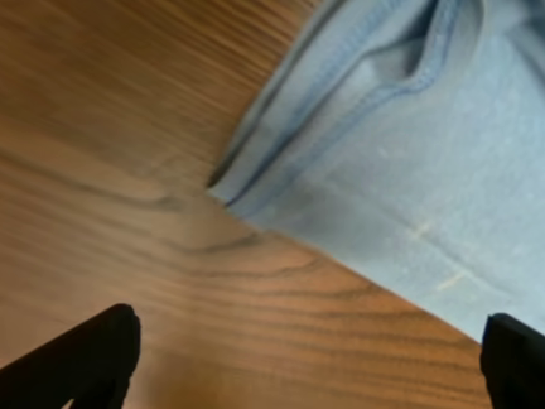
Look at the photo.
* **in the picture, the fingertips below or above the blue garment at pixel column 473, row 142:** Below.
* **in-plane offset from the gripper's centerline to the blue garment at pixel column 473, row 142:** Right by 2.6 in; up by 0.5 in.
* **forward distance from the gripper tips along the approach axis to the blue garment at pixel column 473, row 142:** 3.5 in.
